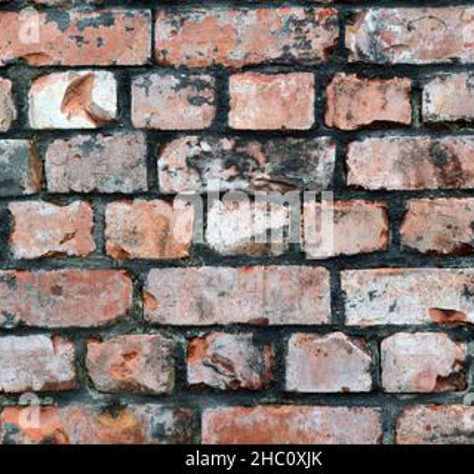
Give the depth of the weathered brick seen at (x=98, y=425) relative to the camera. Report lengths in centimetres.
137.1 centimetres
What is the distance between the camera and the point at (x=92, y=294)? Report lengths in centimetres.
136.6 centimetres
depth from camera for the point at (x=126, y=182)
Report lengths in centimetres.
136.7 centimetres
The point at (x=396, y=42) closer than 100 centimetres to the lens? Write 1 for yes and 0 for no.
0
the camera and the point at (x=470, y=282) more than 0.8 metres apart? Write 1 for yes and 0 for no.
1
